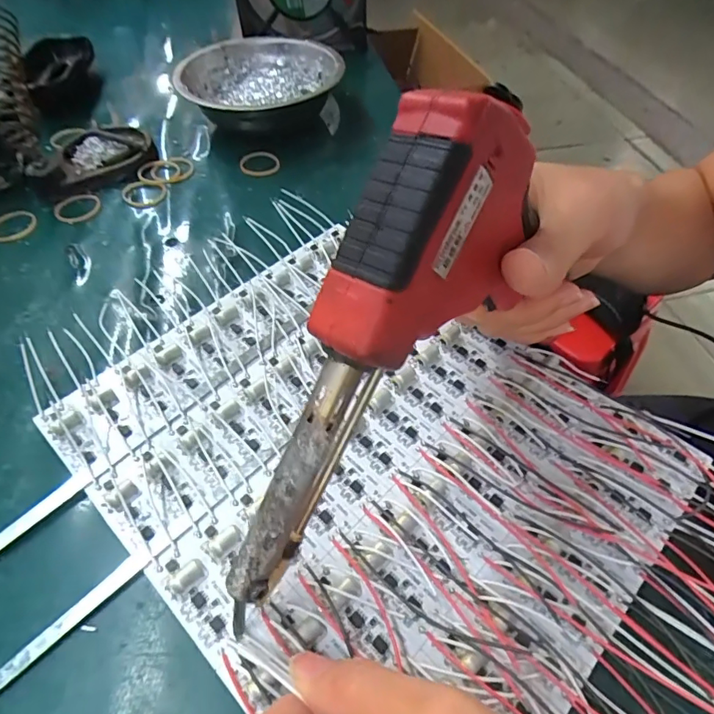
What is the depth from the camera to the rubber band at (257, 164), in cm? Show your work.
Edge pixels: (239, 165), (280, 162)
Real span across the view ≈ 3.1 cm
Span in the image = √((280 - 239)² + (165 - 162)²) = 41 px
Focal length ≈ 490 px
Distance from the camera = focal length × real span / span in the image = 490 × 3.1 / 41 = 37.0 cm
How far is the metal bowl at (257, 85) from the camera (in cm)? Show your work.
Edge pixels: (171, 78), (342, 78)
Real span across the view ≈ 13.7 cm
Span in the image = 342 - 171 = 171 px
Distance from the camera = focal length × real span / span in the image = 490 × 13.7 / 171 = 39.3 cm
